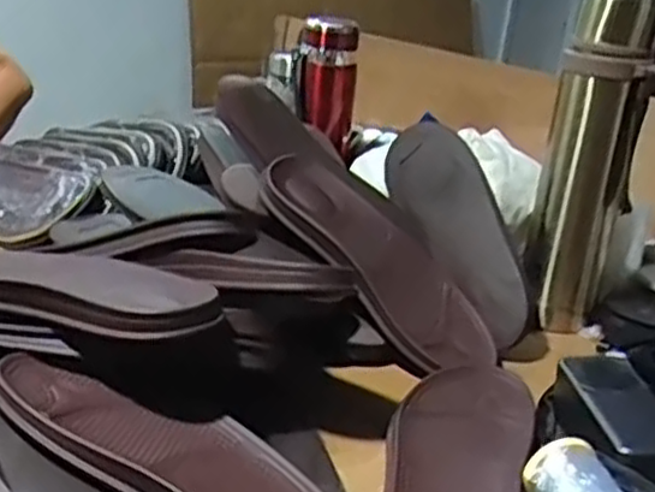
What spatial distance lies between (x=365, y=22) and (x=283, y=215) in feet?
6.450

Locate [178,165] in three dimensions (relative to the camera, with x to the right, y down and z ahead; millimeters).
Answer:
(-170, -91, 935)

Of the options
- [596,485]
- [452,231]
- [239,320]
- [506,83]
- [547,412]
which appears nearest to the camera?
[596,485]

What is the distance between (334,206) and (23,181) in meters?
0.392

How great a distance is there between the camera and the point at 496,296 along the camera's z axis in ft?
2.381

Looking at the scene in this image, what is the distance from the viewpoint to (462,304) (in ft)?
2.395

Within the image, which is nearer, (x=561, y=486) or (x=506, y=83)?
(x=561, y=486)

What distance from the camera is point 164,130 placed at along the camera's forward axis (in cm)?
96.6

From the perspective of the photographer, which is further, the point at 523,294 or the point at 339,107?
the point at 339,107

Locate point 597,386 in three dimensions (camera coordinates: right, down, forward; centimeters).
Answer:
(19.5, 10.1, 57.3)

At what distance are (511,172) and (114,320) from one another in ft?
1.493

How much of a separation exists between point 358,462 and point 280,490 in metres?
0.110

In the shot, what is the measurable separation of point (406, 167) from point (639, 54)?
9.36 inches

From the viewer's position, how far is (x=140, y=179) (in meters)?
0.757

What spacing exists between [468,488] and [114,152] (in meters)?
0.583

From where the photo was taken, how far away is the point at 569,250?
0.769m

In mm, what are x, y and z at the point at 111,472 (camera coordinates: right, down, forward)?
(-114, 119, 422)

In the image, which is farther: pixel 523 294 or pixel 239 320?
pixel 523 294

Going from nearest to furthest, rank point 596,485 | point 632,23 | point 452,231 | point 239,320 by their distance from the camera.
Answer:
point 596,485 < point 239,320 < point 632,23 < point 452,231

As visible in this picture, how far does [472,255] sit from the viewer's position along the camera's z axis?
2.503 ft

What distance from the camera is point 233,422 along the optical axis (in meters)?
0.485

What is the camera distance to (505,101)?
1.003m

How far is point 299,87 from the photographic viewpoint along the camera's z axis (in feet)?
3.428
